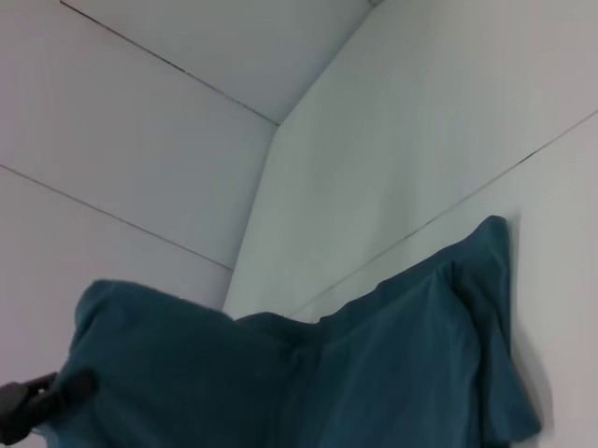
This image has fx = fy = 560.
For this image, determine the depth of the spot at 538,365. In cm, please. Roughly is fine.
It's about 34 centimetres away.

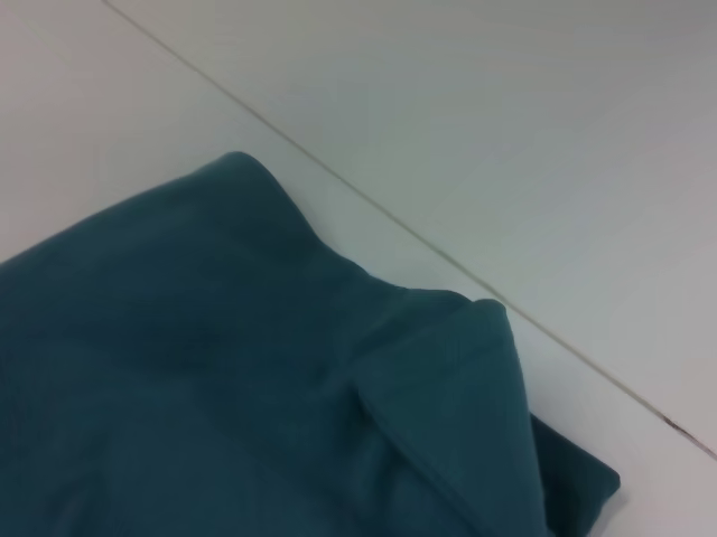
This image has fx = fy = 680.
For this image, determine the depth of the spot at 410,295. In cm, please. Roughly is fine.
It's about 34 centimetres away.

